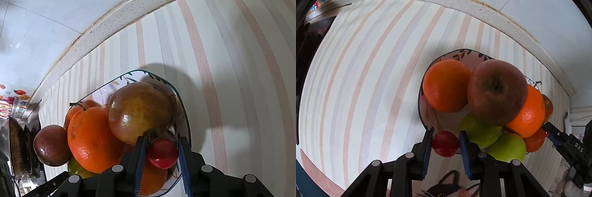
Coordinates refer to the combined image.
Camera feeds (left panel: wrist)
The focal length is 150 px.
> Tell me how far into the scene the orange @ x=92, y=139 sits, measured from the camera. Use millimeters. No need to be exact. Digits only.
137
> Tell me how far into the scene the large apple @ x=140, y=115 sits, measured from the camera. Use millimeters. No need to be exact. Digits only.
123
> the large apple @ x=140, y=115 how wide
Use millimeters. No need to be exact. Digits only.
65
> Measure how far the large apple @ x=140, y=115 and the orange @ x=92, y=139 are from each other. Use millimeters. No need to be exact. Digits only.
62
